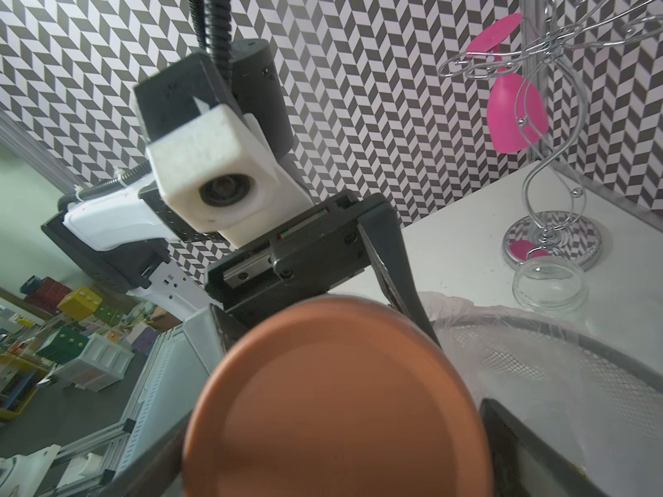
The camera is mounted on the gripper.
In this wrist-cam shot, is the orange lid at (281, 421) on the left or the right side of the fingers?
left
